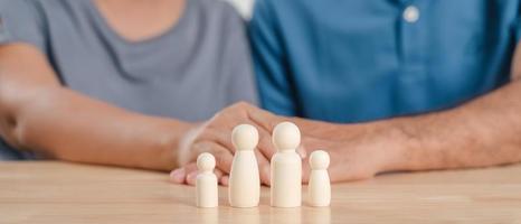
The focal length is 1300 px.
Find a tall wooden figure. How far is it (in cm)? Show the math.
Position in the image: (286, 167)
Endpoints: (286, 122), (286, 206)
Size in pixels = 206 − 122 = 84 px
Actual size ≈ 6.2 cm
Distance from the camera = focal length × actual size / size in pixels = 1300 × 6.2 / 84 = 96.0 cm
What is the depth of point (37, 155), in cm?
135.2
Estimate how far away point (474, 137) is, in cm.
122.2
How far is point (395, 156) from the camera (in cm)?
116.1
